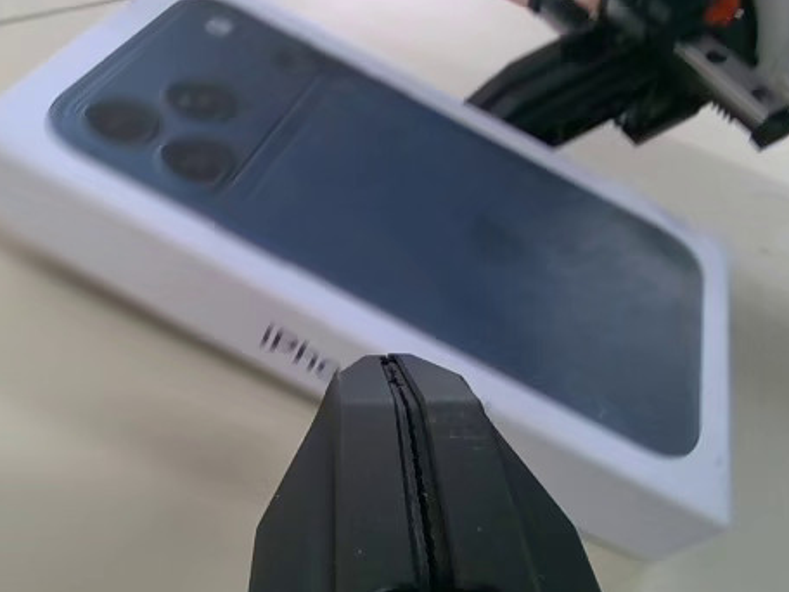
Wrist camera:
The phone @ [215, 111] and the white box @ [649, 502]: which of them is farther from the lens? Answer in a sentence.
=> I think the phone.
How long is the white box @ [649, 502] in actual size, in inches? Tell me briefly.
=> Maybe 6.7 in.
